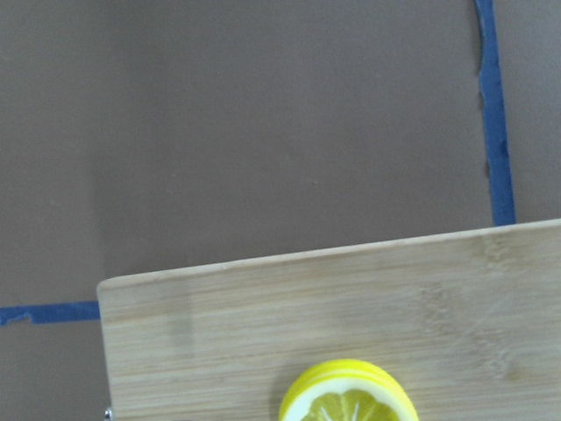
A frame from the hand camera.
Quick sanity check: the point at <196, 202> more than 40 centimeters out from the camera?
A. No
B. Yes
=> A. No
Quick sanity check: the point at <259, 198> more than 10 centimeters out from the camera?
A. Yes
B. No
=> A. Yes
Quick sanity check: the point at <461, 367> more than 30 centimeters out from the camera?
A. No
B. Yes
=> A. No
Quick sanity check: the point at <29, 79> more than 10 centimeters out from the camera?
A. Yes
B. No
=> A. Yes
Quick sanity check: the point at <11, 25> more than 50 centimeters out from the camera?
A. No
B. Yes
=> A. No
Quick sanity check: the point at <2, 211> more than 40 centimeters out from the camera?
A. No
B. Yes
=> A. No
